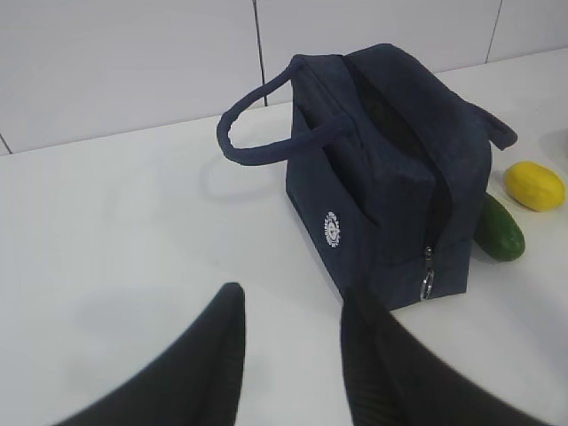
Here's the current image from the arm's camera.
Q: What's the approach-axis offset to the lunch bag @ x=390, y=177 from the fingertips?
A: 215 mm forward.
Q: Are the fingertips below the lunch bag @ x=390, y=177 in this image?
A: Yes.
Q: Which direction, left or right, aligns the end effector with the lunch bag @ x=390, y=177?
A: Right, no doubt.
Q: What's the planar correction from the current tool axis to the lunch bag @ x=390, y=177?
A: Move 77 mm right and 28 mm down.
